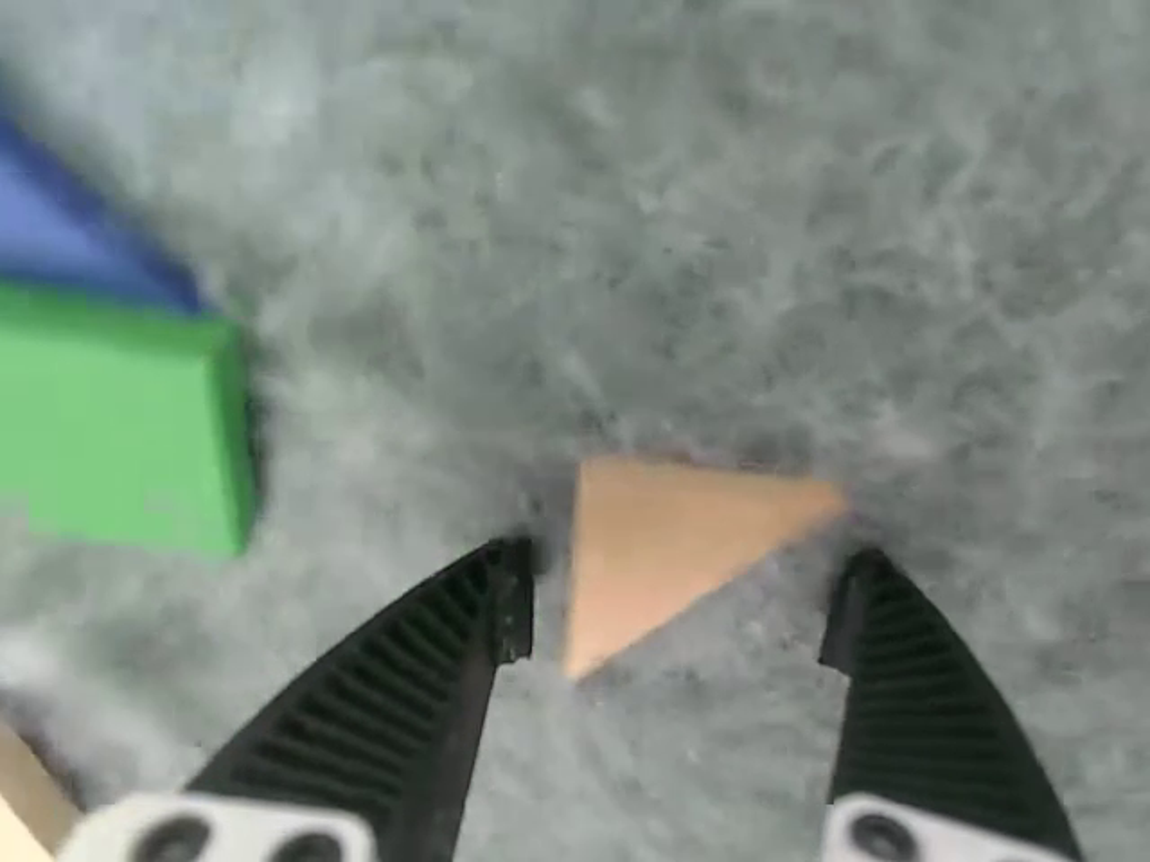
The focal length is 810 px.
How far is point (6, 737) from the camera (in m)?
0.136
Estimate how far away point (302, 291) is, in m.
0.109
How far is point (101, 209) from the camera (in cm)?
10.4
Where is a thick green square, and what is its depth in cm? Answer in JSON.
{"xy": [121, 399], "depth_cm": 10.0}
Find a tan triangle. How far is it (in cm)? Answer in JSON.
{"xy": [665, 530], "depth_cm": 11.2}
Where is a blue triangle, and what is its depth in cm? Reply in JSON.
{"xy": [61, 237], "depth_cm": 10.1}
